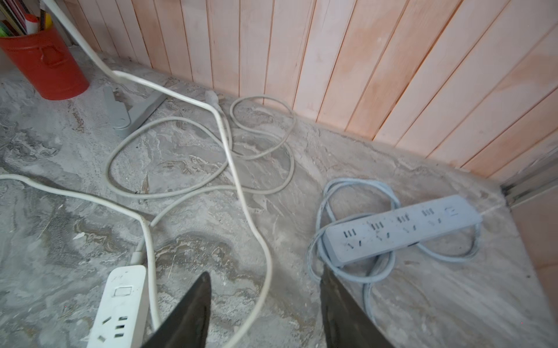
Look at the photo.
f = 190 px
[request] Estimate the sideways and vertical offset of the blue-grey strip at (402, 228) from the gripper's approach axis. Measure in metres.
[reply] right: 0.180 m / down: 0.093 m
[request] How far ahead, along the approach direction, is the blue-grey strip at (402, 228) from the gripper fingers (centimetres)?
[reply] 14.1 cm
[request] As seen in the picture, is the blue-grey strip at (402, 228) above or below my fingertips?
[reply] above
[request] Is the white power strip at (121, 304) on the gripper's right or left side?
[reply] left
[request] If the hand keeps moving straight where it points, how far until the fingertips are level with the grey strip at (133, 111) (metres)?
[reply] 0.337 m
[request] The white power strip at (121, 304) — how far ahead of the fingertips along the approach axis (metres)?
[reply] 0.062 m
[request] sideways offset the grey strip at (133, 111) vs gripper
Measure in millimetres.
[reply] left: 273 mm
